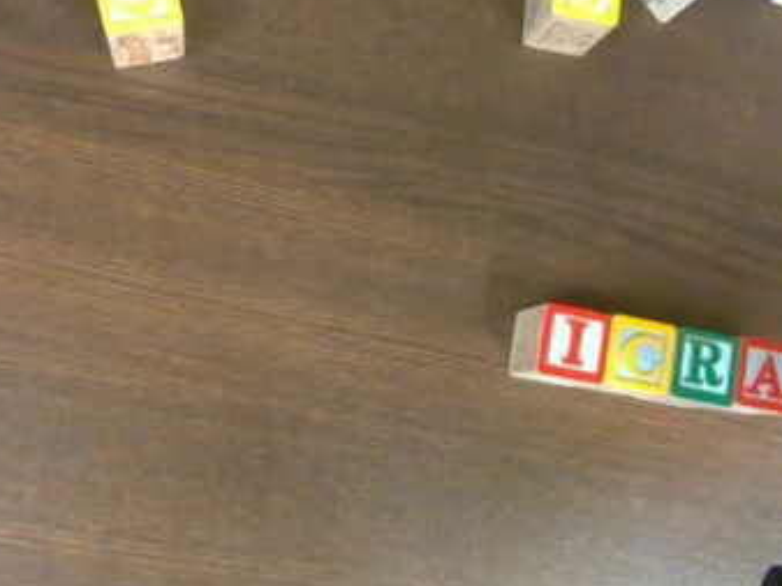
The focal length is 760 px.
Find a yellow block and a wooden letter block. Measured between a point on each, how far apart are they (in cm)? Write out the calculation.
Yellow block: pixel (644, 339), depth ≈ 31.6 cm
Wooden letter block: pixel (572, 12), depth ≈ 31.7 cm
Difference in the image plane ≈ 14.1 cm
Depth difference = 31.7 − 31.6 = 0.1 cm
Straight-line distance = √(difference in the image plane² + depth difference²) = √(14.1² + 0.1²) = 14.1 cm
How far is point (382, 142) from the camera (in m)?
0.33
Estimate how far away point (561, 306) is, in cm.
31.1
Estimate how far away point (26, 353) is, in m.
0.30
